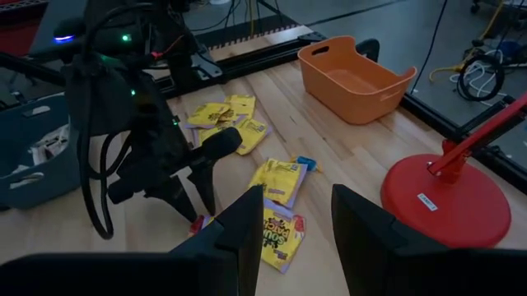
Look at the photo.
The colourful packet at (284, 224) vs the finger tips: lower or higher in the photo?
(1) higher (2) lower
(2)
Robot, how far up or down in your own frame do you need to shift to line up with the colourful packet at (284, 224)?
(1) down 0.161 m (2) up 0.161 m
(1)
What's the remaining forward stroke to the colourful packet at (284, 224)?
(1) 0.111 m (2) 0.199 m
(2)
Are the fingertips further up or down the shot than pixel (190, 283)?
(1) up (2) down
(1)
